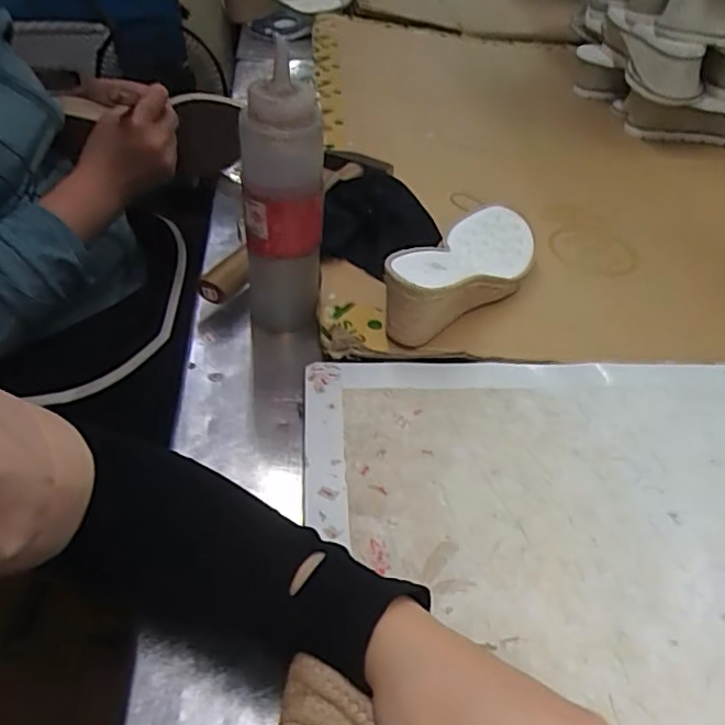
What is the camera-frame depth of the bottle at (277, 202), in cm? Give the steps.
Opposite edges: (282, 38), (281, 333)
Actual size across the line of sight ~ 21.8 cm
Apparent size = sqrt((282 - 281)**2 + (333 - 38)**2) = 295 px
Focal length ~ 630 px
Distance = focal length * actual size / apparent size = 630 * 21.8 / 295 = 46.6 cm
